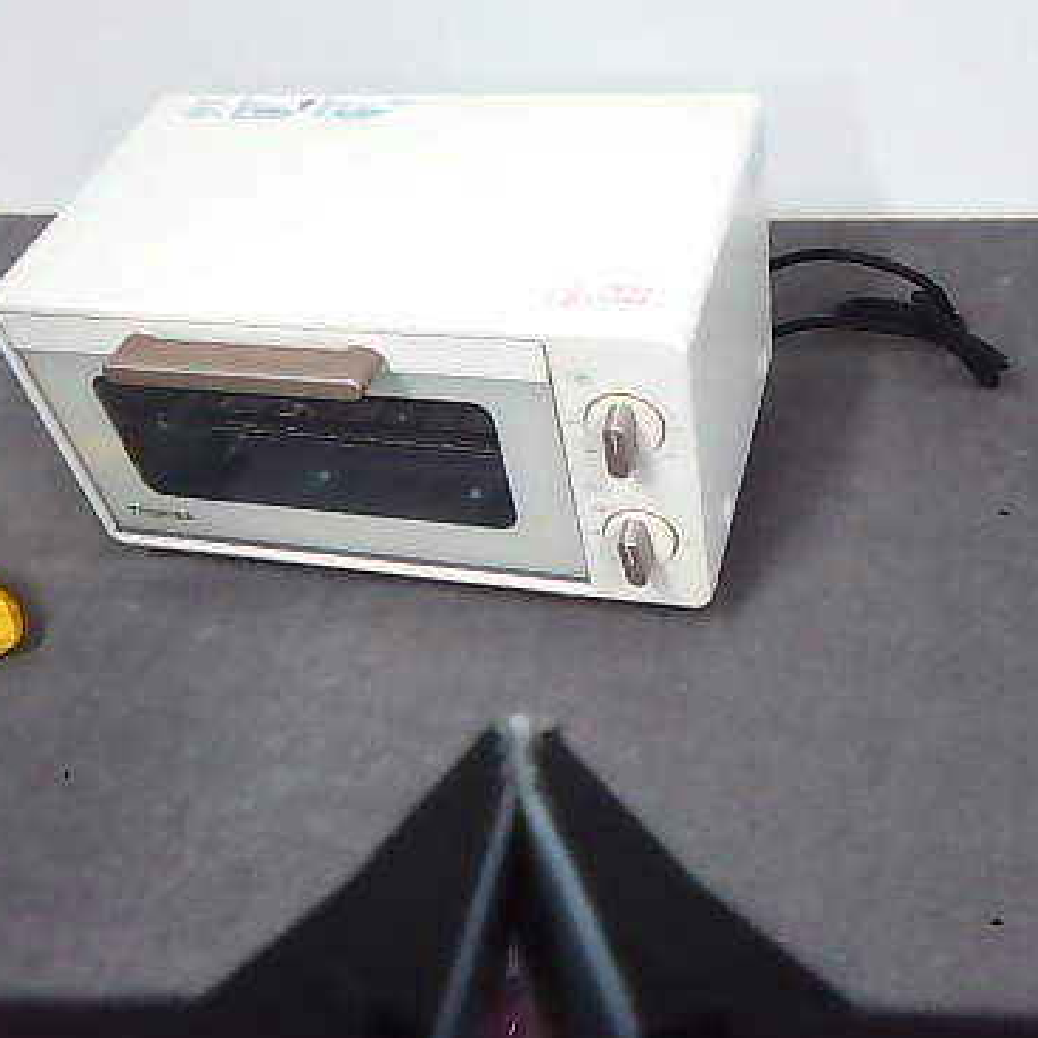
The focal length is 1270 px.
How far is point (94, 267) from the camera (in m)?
0.64
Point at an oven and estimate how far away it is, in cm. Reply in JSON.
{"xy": [397, 346], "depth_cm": 57.9}
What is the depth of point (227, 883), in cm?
62.0
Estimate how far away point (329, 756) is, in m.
0.66
